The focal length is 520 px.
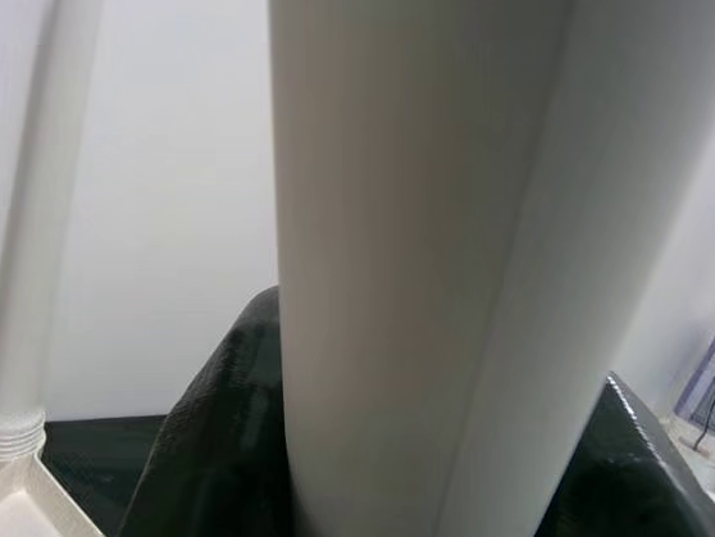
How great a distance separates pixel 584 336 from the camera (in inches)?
2.40

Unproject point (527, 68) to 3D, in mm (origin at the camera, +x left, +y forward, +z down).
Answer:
(-15, 46, -18)

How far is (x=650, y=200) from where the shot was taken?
5.5 centimetres

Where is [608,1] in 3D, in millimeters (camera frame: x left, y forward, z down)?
(-21, 44, -23)

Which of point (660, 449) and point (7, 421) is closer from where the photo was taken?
point (660, 449)

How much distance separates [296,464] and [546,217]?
39 mm

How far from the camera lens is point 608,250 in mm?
56

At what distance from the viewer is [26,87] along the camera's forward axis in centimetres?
35.1

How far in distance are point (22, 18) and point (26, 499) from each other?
34.2 cm

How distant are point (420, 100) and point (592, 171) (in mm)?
18

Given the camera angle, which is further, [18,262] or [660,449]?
[18,262]

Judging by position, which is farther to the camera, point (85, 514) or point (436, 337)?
point (85, 514)

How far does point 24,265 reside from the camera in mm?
395

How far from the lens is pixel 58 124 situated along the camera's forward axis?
364 millimetres

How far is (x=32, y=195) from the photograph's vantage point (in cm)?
37.8

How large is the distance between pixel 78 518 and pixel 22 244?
209 millimetres

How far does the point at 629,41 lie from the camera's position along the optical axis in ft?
0.152

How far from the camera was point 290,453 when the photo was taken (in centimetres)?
6.0

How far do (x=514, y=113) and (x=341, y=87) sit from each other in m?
0.017

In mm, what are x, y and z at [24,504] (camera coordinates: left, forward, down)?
(245, 374, 173)

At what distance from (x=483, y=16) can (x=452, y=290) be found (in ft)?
0.087
